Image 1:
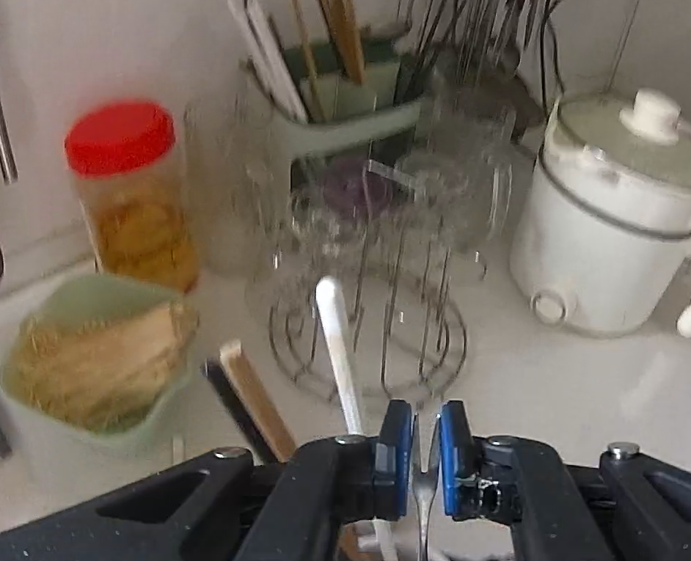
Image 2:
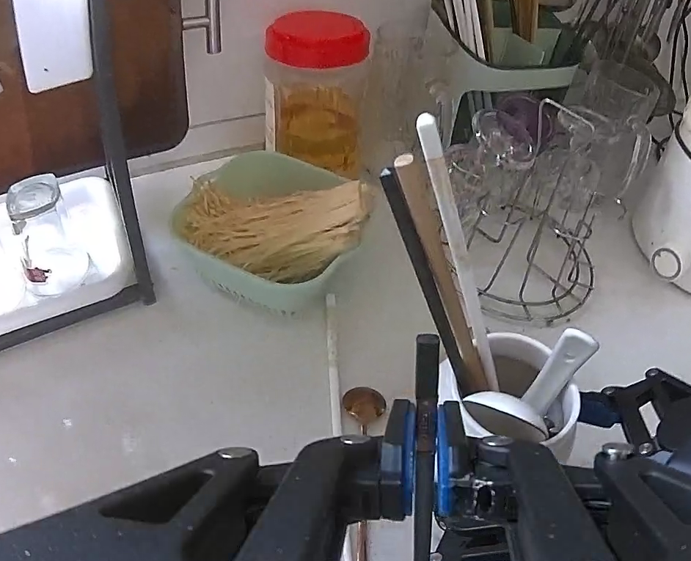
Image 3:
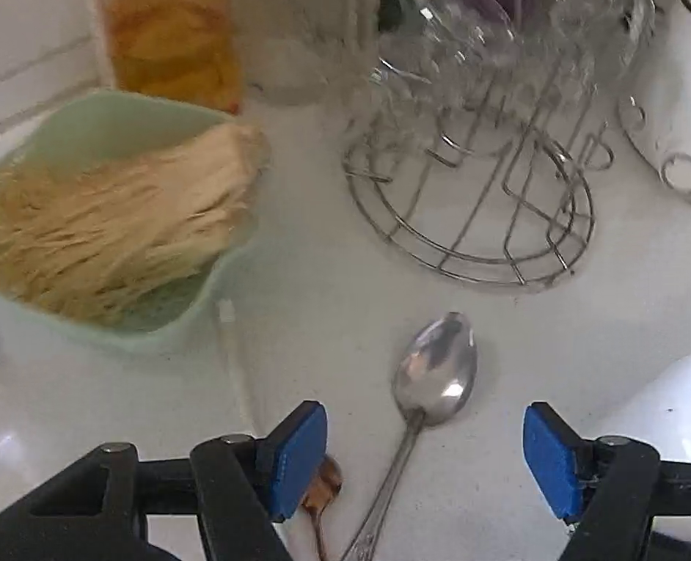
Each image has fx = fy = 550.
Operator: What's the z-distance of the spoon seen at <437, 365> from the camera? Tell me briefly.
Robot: I'd say 274mm.
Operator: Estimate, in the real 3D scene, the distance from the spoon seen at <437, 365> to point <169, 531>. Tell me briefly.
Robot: Around 156mm.
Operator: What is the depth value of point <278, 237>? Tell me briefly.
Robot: Maybe 317mm.
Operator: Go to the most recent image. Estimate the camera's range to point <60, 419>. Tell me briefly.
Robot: About 244mm.
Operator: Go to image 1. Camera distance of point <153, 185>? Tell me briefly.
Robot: Around 414mm.
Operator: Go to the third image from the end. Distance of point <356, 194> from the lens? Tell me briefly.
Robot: 403mm or so.
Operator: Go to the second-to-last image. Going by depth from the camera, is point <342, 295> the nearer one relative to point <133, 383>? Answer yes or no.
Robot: no
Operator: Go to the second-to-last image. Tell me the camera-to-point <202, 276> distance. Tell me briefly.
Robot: Close to 457mm.
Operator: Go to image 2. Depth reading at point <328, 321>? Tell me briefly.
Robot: It's about 435mm away.
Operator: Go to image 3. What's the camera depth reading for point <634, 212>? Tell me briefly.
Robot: Point <634, 212> sits about 366mm away.
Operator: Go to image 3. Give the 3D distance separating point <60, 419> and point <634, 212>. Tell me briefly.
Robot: 397mm or so.
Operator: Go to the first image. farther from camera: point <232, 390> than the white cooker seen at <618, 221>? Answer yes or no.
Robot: no
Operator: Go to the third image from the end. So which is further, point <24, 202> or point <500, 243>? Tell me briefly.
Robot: Point <500, 243> is further away.
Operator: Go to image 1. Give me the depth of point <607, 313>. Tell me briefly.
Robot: Point <607, 313> sits about 471mm away.
